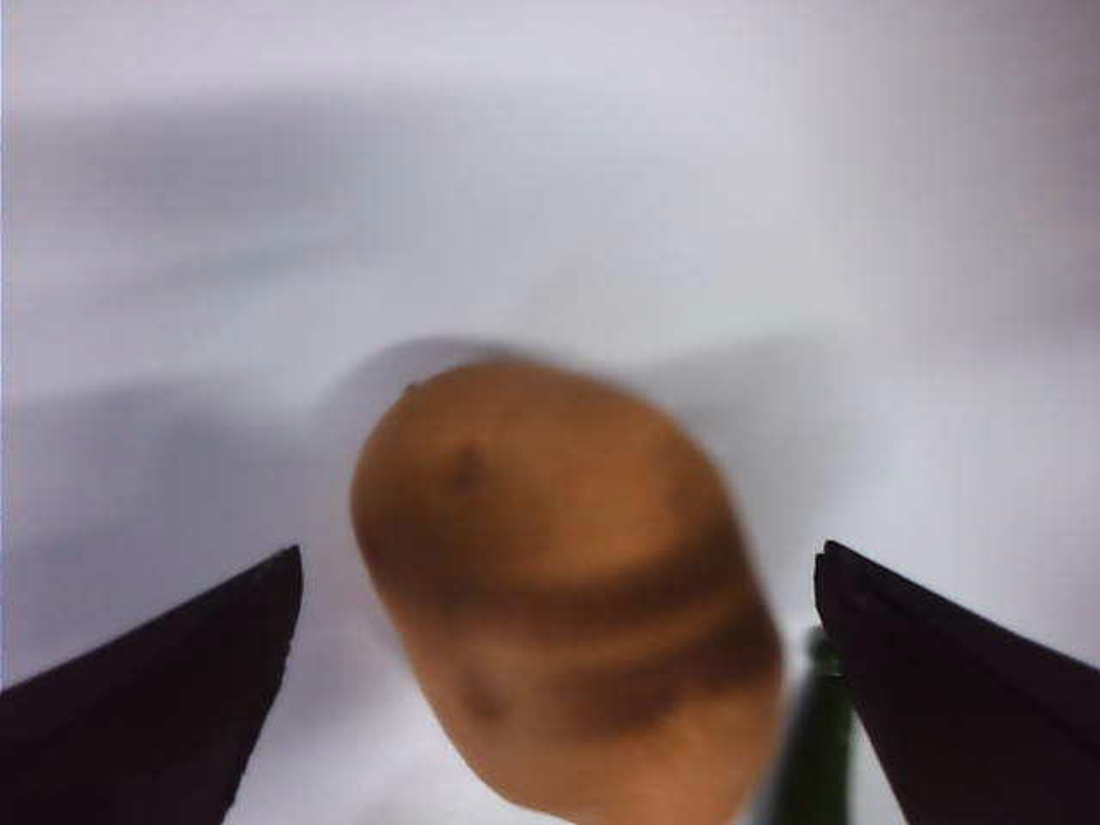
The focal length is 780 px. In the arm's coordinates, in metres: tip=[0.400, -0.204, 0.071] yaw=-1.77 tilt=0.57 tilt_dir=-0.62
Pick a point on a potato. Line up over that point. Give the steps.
Potato: at (568, 593)
Going straight down, the gripper lands at: (562, 571)
Offset right in the image ≈ -0.002 m
Offset up in the image ≈ -0.002 m
Image right, in the arm's axes = (cos(yaw), sin(yaw)) = (cos(-1.77), sin(-1.77)) = (-0.198, -0.980)
Image up, in the arm's axes = (-sin(yaw), cos(yaw)) = (0.980, -0.198)
Move = offset right × image right + offset up × image up = -0.002 × (-0.198, -0.980) + (-0.002) × (0.980, -0.198) = (-0.002, 0.002) m
Target = tip + move = (0.400, -0.204) + (-0.002, 0.002) = (0.398, -0.202) m
Length of the move = √((-0.002)² + 0.002²) = 0.003 m
Lined up already (within 0.02 m)? 0.003 < 0.02, so yes
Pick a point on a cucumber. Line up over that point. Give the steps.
Cucumber: at (817, 739)
Going straight down, the gripper lands at: (562, 571)
Offset right in the image ≈ 0.024 m
Offset up in the image ≈ -0.020 m
Image right, in the arm's axes = (cos(yaw), sin(yaw)) = (cos(-1.77), sin(-1.77)) = (-0.198, -0.980)
Image up, in the arm's axes = (-sin(yaw), cos(yaw)) = (0.980, -0.198)
Move = offset right × image right + offset up × image up = 0.024 × (-0.198, -0.980) + (-0.020) × (0.980, -0.198) = (-0.024, -0.020) m
Target = tip + move = (0.400, -0.204) + (-0.024, -0.020) = (0.376, -0.224) m
Length of the move = √((-0.024)² + (-0.020)²) = 0.031 m
Lined up already (within 0.02 m)? 0.031 ≥ 0.02, so no
